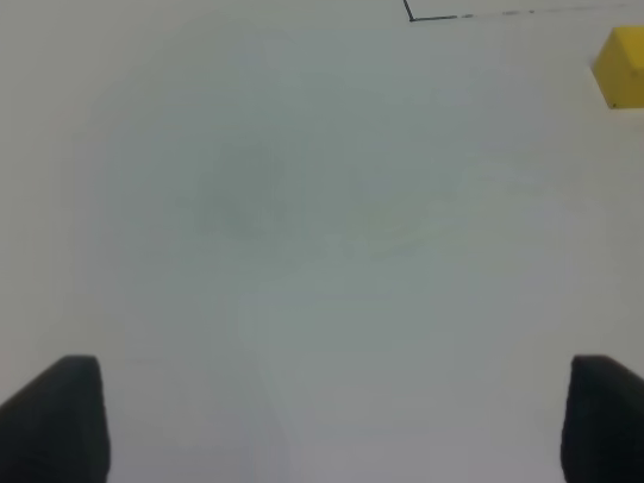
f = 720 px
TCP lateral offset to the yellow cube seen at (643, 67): Right by 8 in
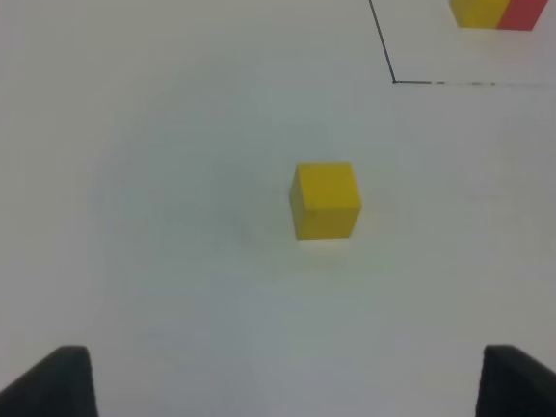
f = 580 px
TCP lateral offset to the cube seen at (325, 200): Right by 1 in
